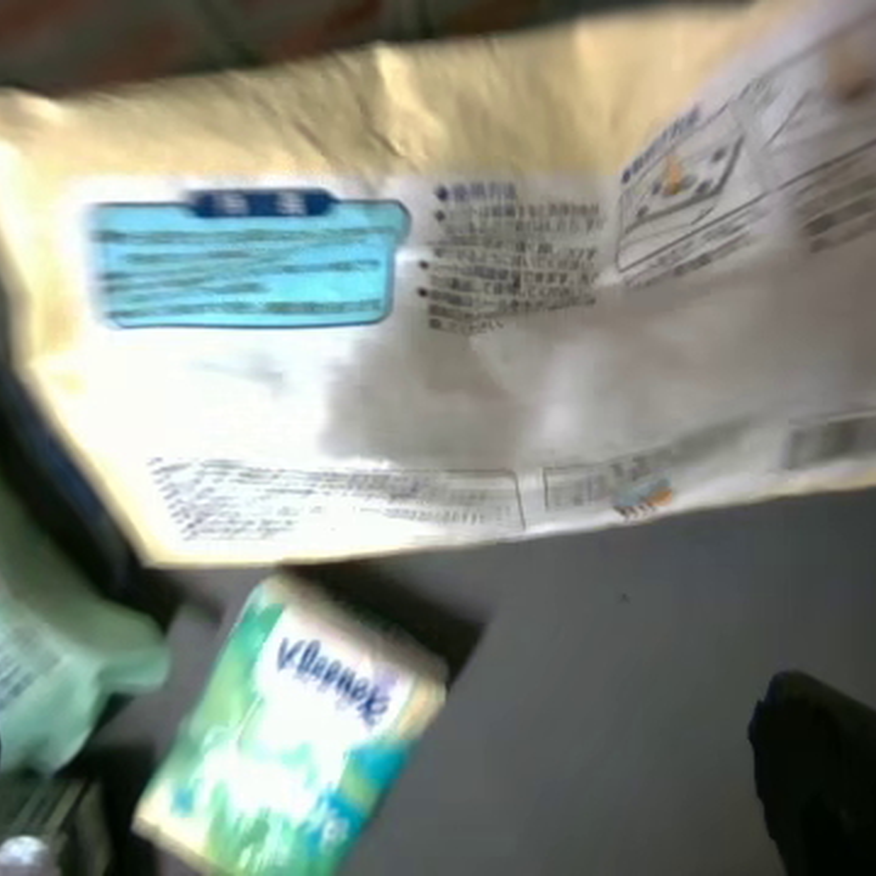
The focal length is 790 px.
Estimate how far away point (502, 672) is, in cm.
20.8
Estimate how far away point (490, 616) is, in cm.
20.8
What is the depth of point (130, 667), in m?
0.20
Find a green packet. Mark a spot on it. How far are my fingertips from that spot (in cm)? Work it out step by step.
Where the fingertips would meet: pixel (356, 718), depth: about 9.5 cm
Green packet: pixel (324, 694), depth: about 20.7 cm
Ahead = object depth - fingertip depth = 20.7 - 9.5 = 11.2 cm
Right of the fingertips: about -0.9 cm
Down from the fingertips: about 3.3 cm
Straight-line distance = sqrt(ahead^2 + right^2 + down^2) = sqrt(11.2^2 + (-0.9)^2 + 3.3^2) = 11.7 cm
